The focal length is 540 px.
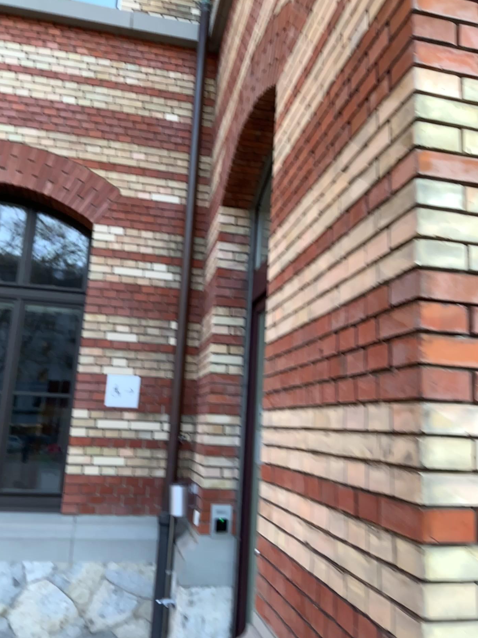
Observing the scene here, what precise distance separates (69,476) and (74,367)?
883 mm

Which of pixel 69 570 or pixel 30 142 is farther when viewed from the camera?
pixel 30 142

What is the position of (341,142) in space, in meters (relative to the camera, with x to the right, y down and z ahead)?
(0.32, -0.55, 1.70)

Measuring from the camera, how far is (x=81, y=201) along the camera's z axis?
15.2 ft

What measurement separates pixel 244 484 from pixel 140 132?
10.3 feet

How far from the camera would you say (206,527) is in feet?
12.0

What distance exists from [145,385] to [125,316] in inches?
23.5

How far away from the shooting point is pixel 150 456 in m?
4.36

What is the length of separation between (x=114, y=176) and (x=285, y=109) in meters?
2.67

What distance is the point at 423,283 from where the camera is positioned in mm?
1188

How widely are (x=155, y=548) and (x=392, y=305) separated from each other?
3417mm

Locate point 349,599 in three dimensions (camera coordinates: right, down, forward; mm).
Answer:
(274, 695, 1363)

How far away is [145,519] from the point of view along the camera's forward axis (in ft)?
13.8

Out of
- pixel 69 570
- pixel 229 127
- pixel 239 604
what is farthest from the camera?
pixel 69 570

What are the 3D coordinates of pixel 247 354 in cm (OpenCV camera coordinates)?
(6, 26, 396)

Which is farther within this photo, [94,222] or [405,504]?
[94,222]

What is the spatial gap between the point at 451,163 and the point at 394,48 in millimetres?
366

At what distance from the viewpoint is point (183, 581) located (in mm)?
3914

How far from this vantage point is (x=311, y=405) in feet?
5.70

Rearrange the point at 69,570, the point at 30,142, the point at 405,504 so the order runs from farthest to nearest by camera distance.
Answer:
the point at 30,142
the point at 69,570
the point at 405,504

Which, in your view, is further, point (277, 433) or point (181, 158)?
point (181, 158)

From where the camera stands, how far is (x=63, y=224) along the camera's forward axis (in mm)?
4748

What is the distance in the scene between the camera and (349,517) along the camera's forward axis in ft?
4.64
